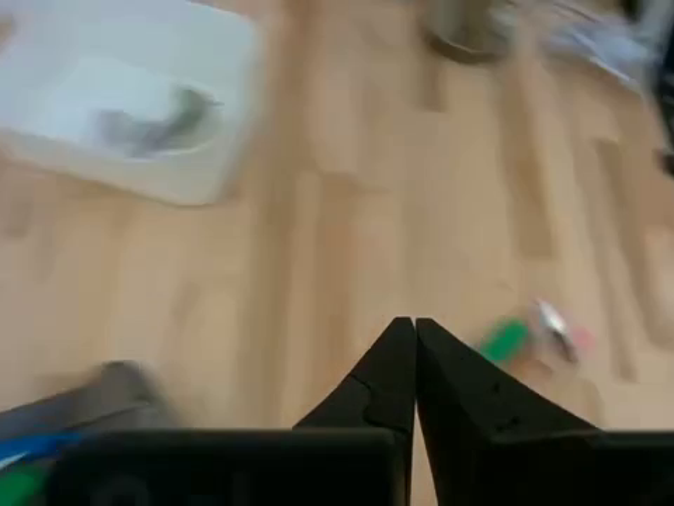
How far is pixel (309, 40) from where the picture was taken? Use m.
Looks like 0.463m.
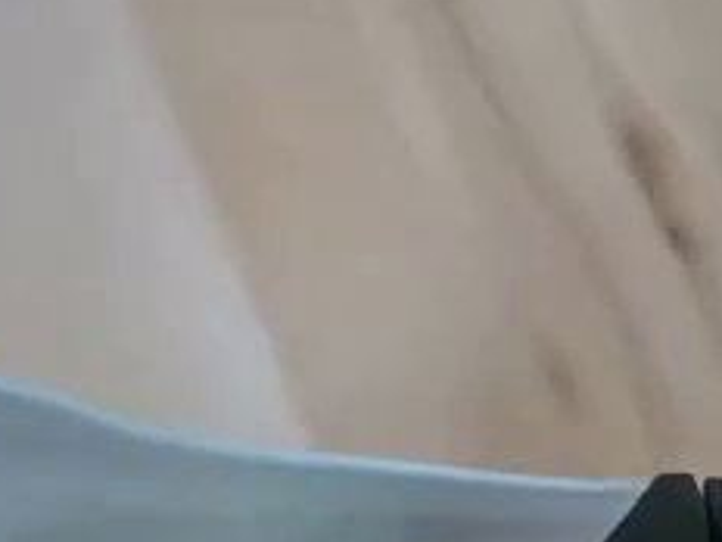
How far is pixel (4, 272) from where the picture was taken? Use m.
Looks like 0.167m.
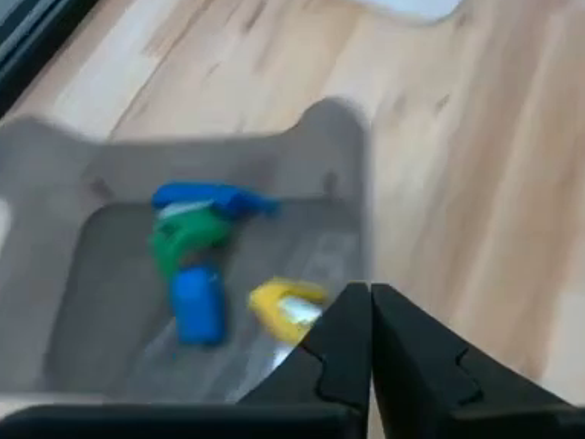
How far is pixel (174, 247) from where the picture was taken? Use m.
Looks like 0.264m.
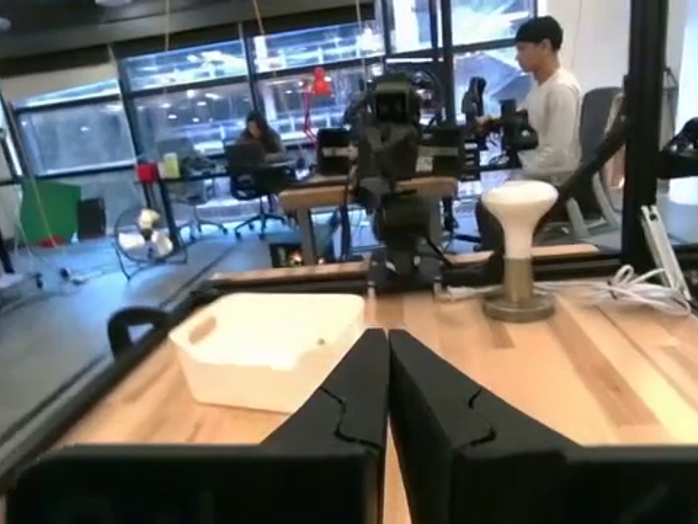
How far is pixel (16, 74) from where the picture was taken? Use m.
Looks like 4.856m.
